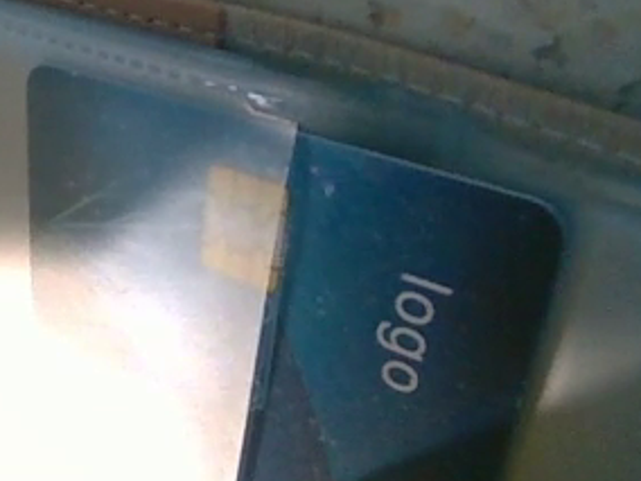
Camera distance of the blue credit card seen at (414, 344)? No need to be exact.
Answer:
The camera is 8 centimetres from the blue credit card seen at (414, 344).
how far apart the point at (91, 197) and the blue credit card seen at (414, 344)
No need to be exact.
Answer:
approx 4 centimetres
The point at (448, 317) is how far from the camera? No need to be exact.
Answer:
8 centimetres, roughly.
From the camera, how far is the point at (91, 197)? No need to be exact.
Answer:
About 9 centimetres from the camera.
